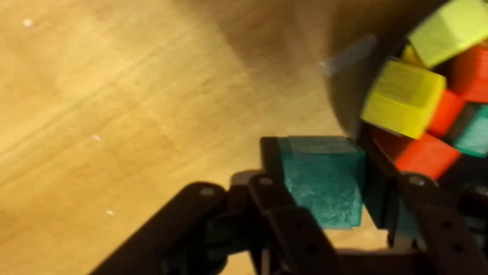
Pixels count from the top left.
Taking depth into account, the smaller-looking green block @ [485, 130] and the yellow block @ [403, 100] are 0.066m apart.
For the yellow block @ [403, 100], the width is 0.038m.
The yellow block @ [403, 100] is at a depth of 0.223m.
